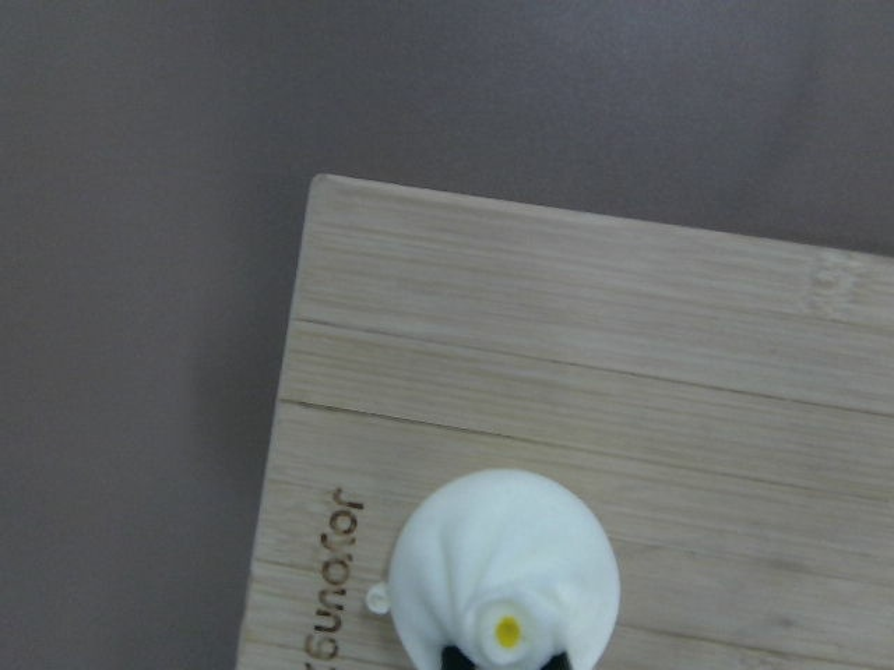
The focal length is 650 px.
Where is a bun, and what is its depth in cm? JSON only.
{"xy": [504, 579], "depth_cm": 14.4}
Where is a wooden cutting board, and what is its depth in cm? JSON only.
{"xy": [587, 320], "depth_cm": 17.8}
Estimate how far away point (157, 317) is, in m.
0.196
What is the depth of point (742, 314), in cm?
17.7
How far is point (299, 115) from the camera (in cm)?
19.5
